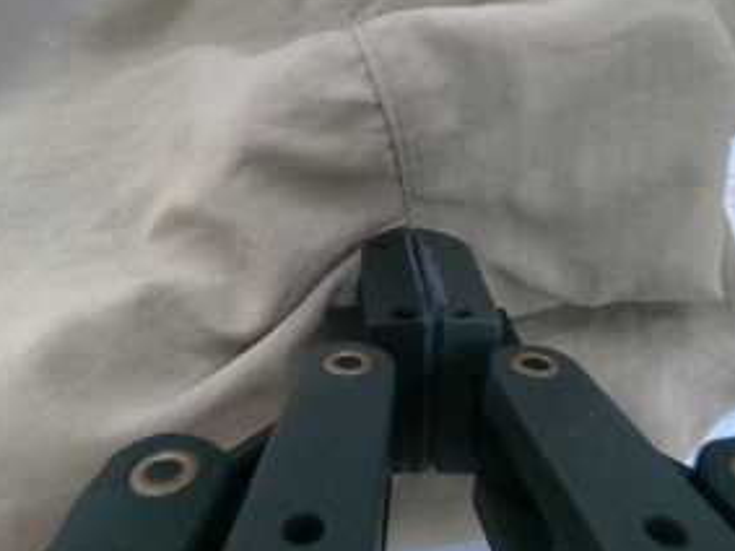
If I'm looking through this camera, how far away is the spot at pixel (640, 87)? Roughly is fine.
About 10 cm
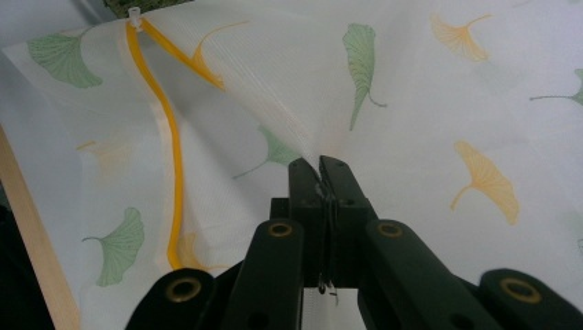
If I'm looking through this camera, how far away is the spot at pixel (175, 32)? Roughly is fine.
About 19 cm
